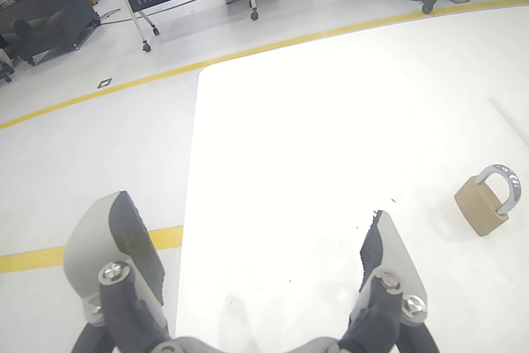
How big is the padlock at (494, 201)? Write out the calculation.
Actual span ≈ 4.3 cm
Endpoints: (475, 176), (507, 219)
Span in the image = √((507 − 475)² + (219 − 176)²) = 54 px
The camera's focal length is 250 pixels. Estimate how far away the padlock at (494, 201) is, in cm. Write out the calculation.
Depth = focal length × actual span ÷ span in the image = 250 × 4.3 ÷ 54 = 19.9 cm
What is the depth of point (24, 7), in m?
2.358
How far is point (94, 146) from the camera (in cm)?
158.4
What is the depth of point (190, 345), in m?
0.065
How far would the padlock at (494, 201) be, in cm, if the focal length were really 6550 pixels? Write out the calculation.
Depth = focal length × actual span ÷ span in the image = 6550 × 4.3 ÷ 54 = 521.6 cm
